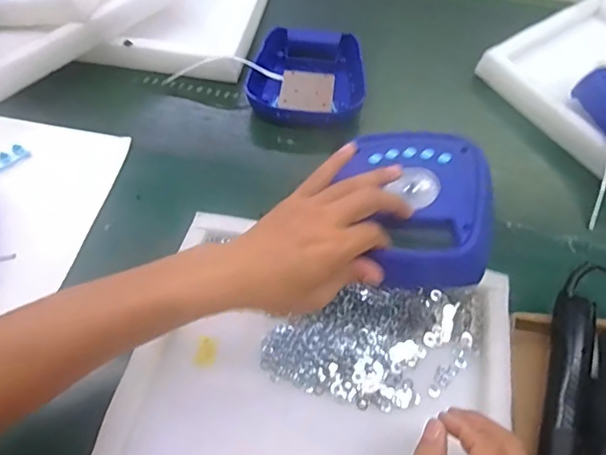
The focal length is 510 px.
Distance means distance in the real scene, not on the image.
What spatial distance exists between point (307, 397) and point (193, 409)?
0.354ft

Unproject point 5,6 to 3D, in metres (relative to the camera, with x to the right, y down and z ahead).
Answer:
(-0.398, -0.297, 0.664)

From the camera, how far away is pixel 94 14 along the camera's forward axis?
682mm

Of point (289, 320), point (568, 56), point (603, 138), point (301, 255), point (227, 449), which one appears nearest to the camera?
point (301, 255)

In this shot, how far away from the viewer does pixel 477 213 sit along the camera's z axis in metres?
0.469

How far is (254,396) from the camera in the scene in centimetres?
50.7

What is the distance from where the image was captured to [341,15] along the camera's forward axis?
32.32 inches

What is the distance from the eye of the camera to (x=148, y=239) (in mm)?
629

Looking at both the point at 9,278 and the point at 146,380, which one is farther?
the point at 9,278

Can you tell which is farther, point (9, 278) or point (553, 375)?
point (9, 278)

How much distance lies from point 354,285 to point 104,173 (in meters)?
0.352

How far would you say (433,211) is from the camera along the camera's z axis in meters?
0.472

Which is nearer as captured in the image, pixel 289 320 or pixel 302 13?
pixel 289 320

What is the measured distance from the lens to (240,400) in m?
0.505

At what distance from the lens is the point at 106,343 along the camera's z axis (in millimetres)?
390

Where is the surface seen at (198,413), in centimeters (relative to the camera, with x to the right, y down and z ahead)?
(-9.7, 17.3, 49.6)

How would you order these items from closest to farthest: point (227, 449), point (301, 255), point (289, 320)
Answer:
point (301, 255) → point (227, 449) → point (289, 320)

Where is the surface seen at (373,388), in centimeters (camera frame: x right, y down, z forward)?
(7.0, 15.5, 50.8)

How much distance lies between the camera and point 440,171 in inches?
19.92

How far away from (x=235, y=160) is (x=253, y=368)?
0.289 meters

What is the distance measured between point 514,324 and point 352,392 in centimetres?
18.1

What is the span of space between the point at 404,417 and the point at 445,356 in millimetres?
76

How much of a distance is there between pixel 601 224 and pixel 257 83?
0.496 metres
